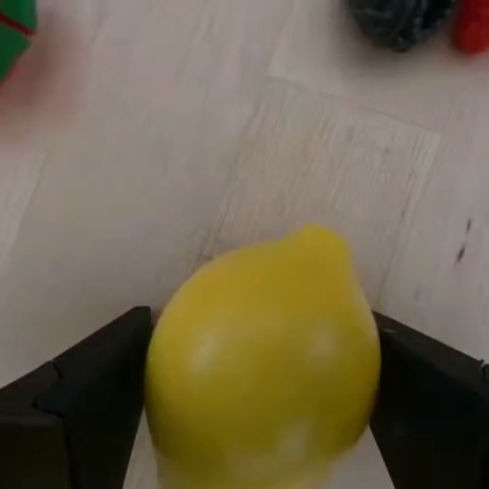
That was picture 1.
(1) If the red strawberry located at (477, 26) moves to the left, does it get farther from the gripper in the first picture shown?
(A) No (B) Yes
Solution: A
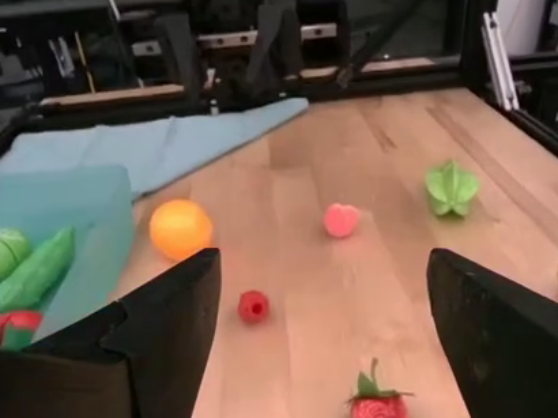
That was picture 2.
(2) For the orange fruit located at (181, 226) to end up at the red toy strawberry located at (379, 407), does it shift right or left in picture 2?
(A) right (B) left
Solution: A
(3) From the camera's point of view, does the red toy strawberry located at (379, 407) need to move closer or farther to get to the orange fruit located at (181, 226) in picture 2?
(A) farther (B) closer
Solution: A
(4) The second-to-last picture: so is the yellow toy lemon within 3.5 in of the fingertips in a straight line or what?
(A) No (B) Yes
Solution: B
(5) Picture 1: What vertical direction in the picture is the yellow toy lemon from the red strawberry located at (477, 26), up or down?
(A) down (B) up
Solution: A
